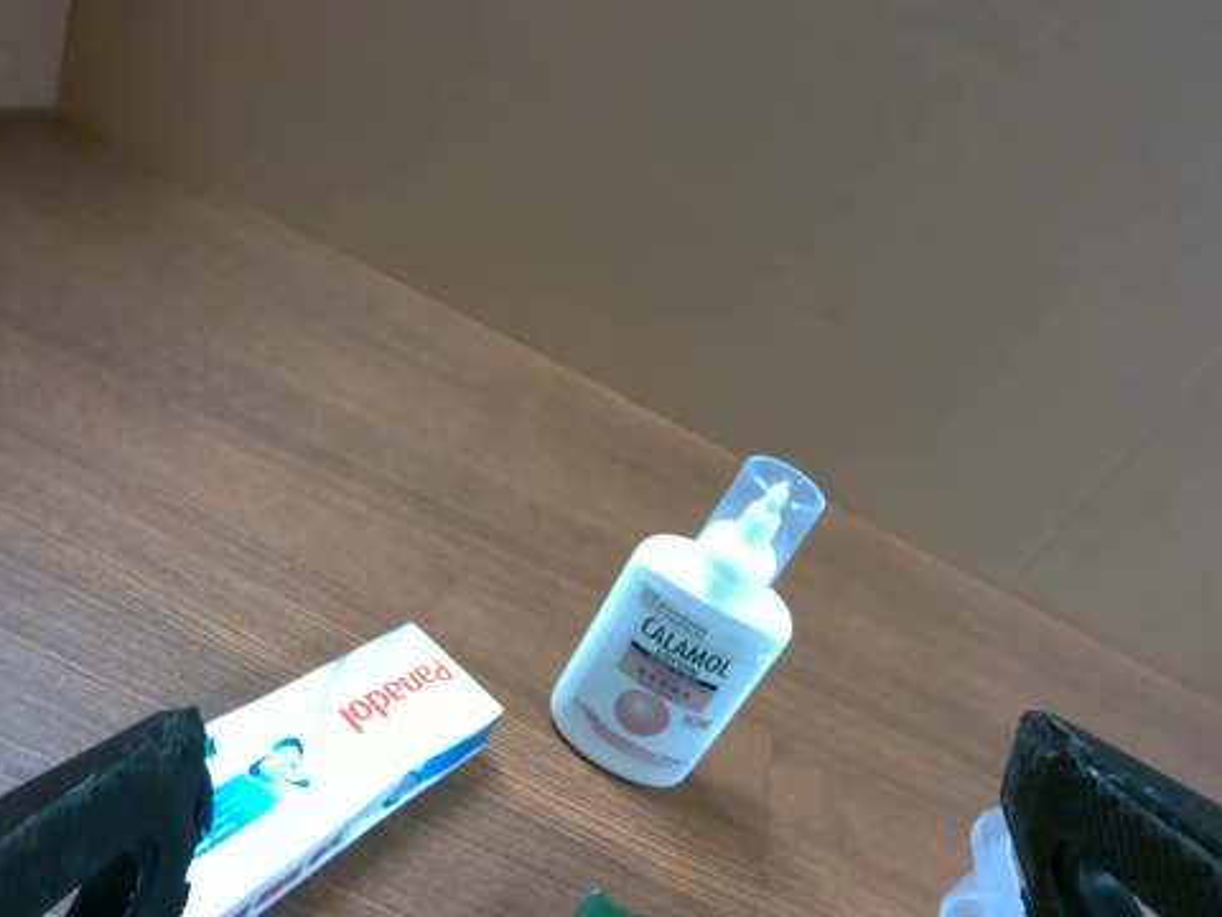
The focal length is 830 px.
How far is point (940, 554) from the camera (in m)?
0.634
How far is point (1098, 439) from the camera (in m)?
0.571
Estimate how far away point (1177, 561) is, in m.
0.597
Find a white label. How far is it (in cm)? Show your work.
Location: (675, 663)
Edges: (603, 643), (722, 712)
Apparent span = √((722 - 603)² + (712 - 643)²) = 138 px
Physical span ≈ 5.0 cm
Depth = focal length · physical span / apparent span = 830 · 5.0 / 138 = 30.1 cm
